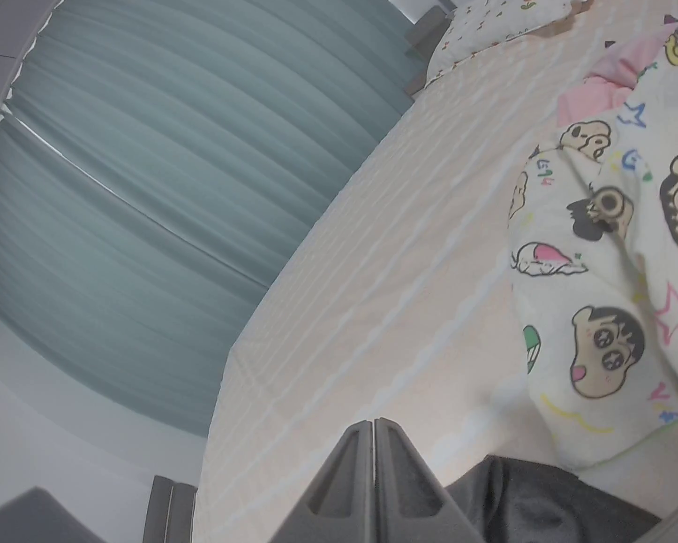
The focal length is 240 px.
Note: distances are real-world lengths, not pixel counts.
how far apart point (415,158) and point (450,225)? 11.5 inches
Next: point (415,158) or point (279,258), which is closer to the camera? point (415,158)
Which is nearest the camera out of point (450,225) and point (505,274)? point (505,274)
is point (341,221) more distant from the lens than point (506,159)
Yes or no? yes
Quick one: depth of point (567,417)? 2.8 inches
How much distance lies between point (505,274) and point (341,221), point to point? 21.6 inches
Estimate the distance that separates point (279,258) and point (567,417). 54.0 inches
